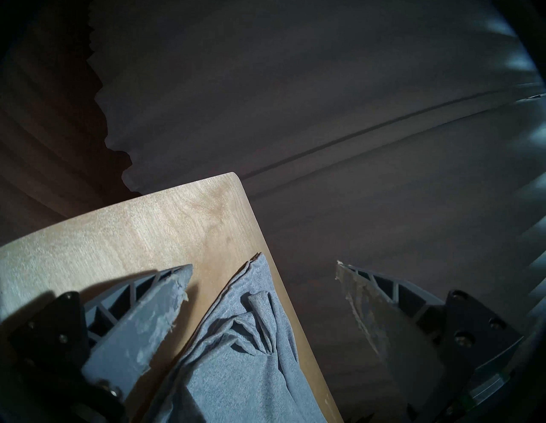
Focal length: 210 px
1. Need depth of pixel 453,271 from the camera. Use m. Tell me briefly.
0.798 m, roughly.
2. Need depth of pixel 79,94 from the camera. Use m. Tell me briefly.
0.801 m, roughly.
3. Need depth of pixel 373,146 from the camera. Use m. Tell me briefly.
0.739 m, roughly.
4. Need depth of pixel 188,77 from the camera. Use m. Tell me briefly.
0.785 m, roughly.
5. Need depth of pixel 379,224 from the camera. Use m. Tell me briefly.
0.816 m, roughly.
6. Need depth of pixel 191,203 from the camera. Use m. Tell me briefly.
0.194 m, roughly.
